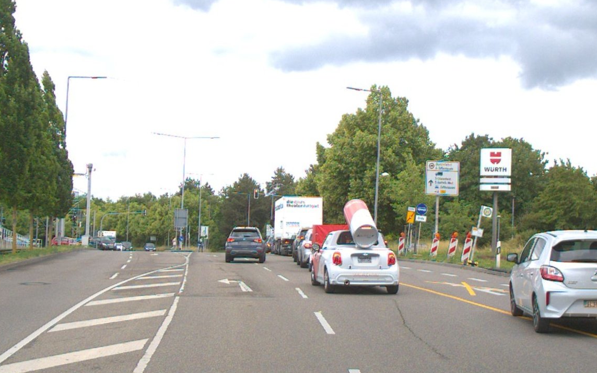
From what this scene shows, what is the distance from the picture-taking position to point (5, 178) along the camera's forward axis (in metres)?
31.9

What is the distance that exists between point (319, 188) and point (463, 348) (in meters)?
56.2

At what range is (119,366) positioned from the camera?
28.5ft

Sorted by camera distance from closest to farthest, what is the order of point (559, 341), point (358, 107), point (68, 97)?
1. point (559, 341)
2. point (68, 97)
3. point (358, 107)

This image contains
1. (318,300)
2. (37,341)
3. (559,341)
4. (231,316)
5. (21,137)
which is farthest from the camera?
(21,137)

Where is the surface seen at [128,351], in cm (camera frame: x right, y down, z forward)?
(-197, 182, 965)

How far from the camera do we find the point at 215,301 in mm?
16310

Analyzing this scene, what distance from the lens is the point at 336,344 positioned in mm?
10821

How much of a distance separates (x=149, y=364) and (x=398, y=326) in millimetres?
5053

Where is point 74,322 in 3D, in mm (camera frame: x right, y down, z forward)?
(-3353, 1933, 12494)

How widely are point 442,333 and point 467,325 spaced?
1231 millimetres

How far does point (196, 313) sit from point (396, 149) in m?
49.8

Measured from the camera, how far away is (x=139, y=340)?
10595mm

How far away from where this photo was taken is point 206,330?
465 inches

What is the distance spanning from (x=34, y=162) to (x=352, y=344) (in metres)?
29.6

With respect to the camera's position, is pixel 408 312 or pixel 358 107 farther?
pixel 358 107

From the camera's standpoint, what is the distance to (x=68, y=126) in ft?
176

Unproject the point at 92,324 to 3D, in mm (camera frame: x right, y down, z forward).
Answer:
(-3005, 1921, 12161)

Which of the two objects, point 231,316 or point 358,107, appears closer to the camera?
point 231,316

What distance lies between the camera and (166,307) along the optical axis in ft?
48.9

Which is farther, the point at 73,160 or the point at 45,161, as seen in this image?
the point at 73,160

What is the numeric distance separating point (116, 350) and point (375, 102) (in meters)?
57.6

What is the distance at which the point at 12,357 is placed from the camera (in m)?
9.12
